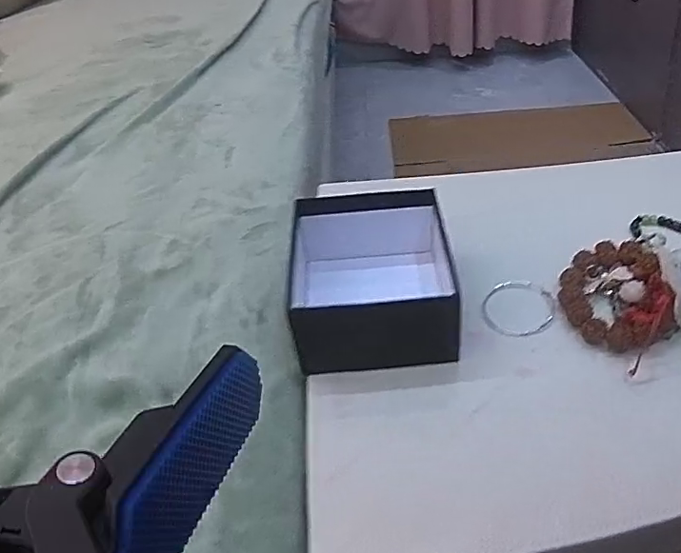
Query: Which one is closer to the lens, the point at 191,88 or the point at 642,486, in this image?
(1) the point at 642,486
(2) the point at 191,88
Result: 1
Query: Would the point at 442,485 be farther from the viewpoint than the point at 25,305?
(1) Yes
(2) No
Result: 2
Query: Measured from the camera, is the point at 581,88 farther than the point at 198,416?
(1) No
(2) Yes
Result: 2
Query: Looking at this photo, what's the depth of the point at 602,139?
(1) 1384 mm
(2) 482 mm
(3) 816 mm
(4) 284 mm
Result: 1
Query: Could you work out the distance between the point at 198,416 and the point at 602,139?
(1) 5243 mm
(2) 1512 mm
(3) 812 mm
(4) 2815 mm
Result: 2
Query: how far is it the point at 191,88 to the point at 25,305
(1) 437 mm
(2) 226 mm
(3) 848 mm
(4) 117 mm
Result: 1
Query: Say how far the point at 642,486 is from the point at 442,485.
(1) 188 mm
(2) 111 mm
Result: 2
